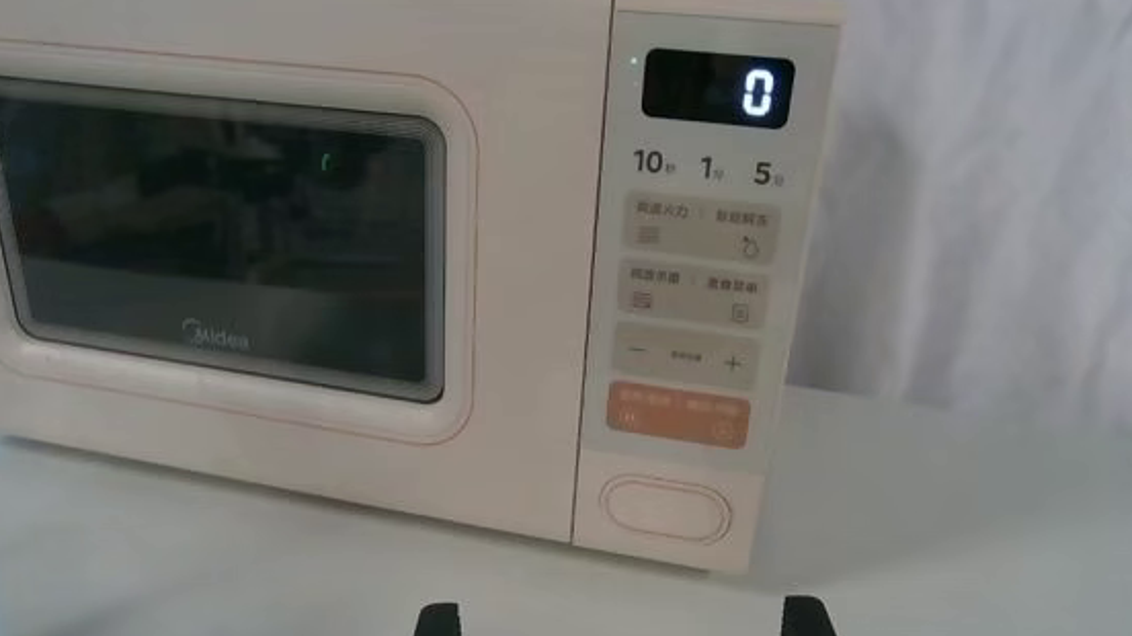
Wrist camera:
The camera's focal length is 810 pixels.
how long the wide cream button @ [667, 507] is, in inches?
2 in
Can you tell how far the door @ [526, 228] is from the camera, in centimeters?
32 cm
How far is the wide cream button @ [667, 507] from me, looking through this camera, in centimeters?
36 cm
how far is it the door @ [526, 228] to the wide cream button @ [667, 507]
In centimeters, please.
14 cm
